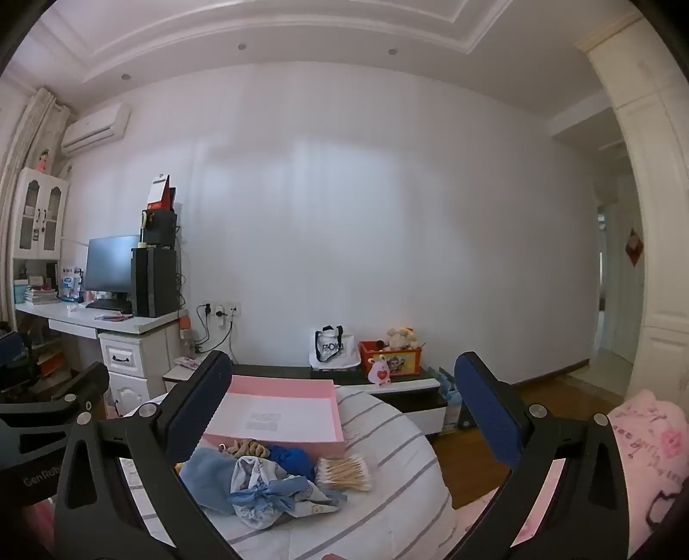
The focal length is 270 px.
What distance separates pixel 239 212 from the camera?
5.612ft

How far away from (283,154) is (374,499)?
6.394ft

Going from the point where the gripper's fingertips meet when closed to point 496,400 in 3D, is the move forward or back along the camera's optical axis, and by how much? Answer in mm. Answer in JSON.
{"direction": "back", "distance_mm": 48}

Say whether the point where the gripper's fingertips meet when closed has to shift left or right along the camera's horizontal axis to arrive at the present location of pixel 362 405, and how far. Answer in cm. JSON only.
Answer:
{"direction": "right", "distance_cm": 4.6}

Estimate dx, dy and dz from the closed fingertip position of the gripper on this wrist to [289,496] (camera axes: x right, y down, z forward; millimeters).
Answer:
(-64, 217, 104)

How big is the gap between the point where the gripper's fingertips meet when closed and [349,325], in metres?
1.684

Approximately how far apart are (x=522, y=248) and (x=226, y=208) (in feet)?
7.866

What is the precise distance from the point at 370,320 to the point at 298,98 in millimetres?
1804

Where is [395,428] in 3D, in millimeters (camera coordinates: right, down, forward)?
(109, 299, 475)

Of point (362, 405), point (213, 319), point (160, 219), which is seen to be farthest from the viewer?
point (213, 319)

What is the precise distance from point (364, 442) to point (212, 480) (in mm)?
283

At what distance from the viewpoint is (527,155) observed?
6.281 feet

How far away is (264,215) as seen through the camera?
1.725 m

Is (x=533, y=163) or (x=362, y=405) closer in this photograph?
(x=362, y=405)

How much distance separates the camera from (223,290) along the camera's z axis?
1717mm

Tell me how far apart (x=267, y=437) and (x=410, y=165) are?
1.912m

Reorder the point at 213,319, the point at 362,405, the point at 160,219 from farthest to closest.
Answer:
1. the point at 213,319
2. the point at 160,219
3. the point at 362,405

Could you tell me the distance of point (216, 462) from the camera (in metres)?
0.269

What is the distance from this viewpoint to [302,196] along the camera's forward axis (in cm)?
174.2

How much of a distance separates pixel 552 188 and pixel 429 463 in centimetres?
284.8

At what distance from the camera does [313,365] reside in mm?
1612

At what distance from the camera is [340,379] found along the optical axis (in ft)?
4.925

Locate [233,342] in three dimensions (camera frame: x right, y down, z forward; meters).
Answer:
(-0.769, 0.427, 1.730)

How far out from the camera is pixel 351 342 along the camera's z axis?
162.9 cm

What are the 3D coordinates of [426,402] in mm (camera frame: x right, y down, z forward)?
(505, 725, 1421)

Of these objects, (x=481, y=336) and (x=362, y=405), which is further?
(x=481, y=336)
